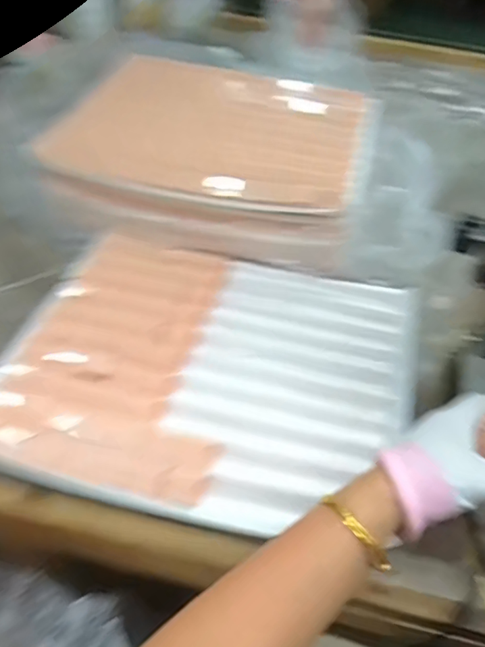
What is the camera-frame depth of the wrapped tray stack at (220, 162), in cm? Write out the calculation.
Edge pixels: (32, 142), (349, 197)
Real size across the line of sight ≈ 42.5 cm
Size in the image = √((349 − 32)² + (197 − 142)²) = 322 px
Focal length ≈ 510 px
Depth = focal length × real size / size in the image = 510 × 42.5 / 322 = 67.3 cm
